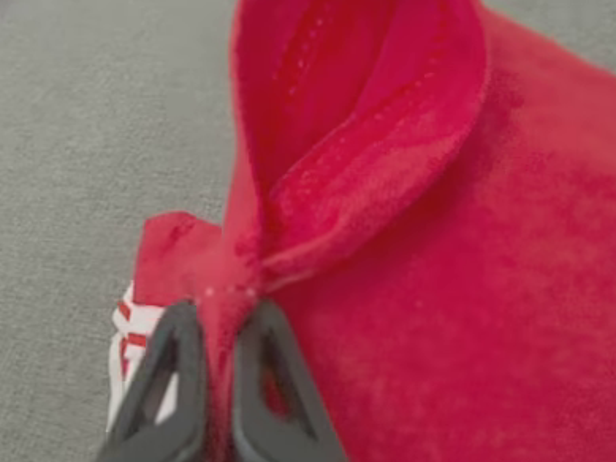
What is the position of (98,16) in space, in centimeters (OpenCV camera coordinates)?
(-11.7, -11.9, 43.3)

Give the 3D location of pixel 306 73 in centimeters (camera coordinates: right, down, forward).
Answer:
(-0.1, -2.6, 13.4)

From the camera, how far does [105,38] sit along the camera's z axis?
409 mm

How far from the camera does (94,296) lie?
27.2cm

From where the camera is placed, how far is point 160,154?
0.310 m

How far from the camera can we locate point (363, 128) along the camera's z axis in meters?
0.136

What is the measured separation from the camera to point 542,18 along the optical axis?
11.28 inches

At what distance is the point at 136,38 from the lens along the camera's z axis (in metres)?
0.392

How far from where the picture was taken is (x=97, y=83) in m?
0.373

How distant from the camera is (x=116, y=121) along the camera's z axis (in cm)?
34.2

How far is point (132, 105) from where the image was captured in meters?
0.346
